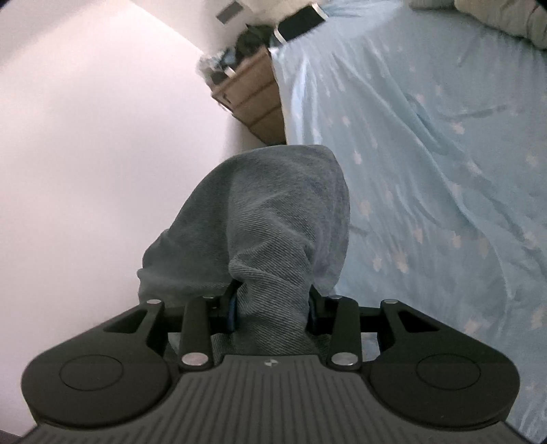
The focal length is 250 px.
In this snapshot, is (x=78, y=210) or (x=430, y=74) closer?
(x=430, y=74)

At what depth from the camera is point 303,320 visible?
0.320 feet

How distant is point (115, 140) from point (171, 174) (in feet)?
0.880

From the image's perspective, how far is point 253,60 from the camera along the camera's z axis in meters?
1.092

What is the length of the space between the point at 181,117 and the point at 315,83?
0.675 m

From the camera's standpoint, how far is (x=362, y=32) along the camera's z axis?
69.9 centimetres

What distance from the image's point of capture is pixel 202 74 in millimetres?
1248

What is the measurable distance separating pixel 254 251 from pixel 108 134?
919 mm

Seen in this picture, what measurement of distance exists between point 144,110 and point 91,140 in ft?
1.029

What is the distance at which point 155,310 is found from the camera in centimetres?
7.9

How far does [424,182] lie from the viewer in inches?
15.92

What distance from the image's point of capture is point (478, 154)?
34.1 cm

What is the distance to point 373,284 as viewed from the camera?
16.03 inches

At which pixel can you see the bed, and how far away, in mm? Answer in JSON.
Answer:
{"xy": [427, 170], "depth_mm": 407}

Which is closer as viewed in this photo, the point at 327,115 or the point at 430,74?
the point at 430,74

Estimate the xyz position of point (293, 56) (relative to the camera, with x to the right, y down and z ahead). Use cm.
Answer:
(10.2, -70.6, 92.0)

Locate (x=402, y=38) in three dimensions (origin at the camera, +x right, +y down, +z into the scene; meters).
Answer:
(0.420, -0.578, 0.560)

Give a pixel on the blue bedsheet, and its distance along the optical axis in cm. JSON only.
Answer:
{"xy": [427, 153], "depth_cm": 41.8}

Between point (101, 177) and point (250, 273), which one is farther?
point (101, 177)
